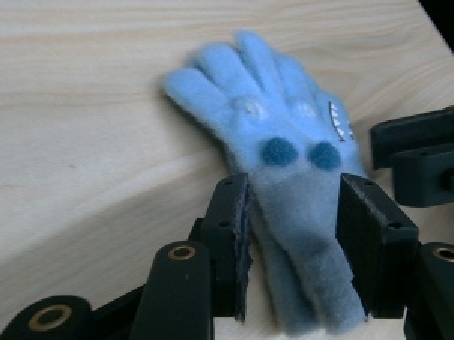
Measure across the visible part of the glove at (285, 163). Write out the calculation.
True span ≈ 12.0 cm
Edges: (228, 45), (363, 321)
Apparent span = √((363 - 228)² + (321 - 45)²) = 307 px
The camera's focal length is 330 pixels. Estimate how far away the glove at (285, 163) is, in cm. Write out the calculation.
Distance = focal length · true span / apparent span = 330 · 12.0 / 307 = 12.9 cm
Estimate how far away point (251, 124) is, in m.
0.126
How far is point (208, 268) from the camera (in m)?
0.062
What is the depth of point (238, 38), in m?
0.153
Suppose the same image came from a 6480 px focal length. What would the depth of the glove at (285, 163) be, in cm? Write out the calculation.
Distance = focal length · true span / apparent span = 6480 · 12.0 / 307 = 253.3 cm
